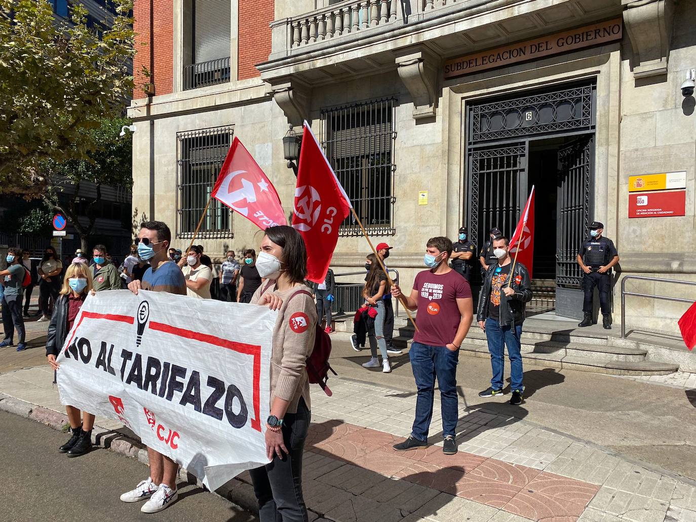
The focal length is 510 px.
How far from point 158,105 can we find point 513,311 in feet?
49.4

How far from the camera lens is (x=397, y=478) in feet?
12.9

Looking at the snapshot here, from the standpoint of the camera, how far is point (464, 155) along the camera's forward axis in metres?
12.1

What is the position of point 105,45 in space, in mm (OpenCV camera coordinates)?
(-5345, -4759, 11312)

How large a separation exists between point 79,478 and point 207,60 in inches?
601

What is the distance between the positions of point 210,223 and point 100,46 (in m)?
6.31

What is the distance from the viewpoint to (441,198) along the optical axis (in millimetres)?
12062

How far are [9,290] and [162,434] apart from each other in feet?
29.2

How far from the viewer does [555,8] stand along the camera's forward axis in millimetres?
9703

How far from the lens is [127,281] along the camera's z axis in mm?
12672

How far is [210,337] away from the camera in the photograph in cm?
301

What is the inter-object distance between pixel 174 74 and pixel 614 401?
1614cm

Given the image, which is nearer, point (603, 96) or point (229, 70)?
point (603, 96)

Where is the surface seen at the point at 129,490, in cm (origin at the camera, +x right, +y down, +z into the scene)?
(-170, 178, 398)

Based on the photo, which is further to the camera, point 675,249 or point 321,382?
point 675,249

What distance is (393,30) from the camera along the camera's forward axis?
11633mm

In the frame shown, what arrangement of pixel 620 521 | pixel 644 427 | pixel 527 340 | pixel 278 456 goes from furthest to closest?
pixel 527 340
pixel 644 427
pixel 620 521
pixel 278 456

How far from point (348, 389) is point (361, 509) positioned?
3.20 m

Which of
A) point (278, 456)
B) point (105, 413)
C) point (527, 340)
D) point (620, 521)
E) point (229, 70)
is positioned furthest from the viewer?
point (229, 70)

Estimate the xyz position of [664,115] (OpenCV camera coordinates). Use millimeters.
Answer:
(5757, -2655, 9336)

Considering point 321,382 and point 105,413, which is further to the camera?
point 105,413

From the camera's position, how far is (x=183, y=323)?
3.24 metres

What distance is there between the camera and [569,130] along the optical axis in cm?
1066
